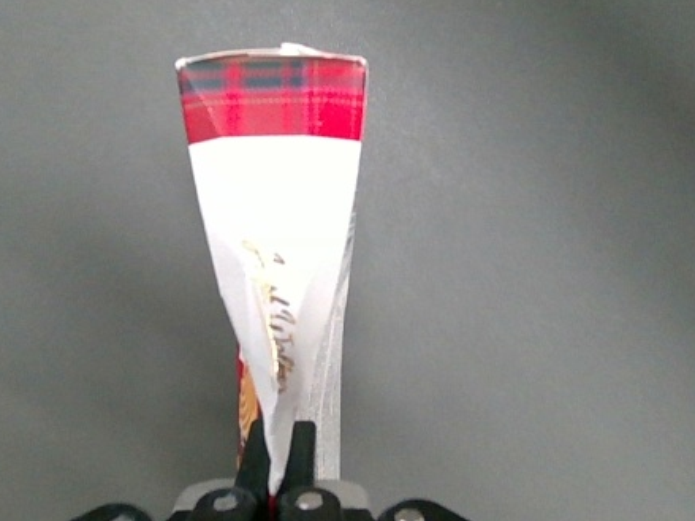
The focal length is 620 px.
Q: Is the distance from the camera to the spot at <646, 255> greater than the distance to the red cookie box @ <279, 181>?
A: yep
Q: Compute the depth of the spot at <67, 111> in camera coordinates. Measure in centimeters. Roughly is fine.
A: about 32 cm
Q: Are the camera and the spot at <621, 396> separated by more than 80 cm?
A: nope
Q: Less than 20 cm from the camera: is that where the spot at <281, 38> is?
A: nope
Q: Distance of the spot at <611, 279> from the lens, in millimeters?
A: about 359 mm
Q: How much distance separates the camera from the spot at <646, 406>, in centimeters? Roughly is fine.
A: about 37 cm
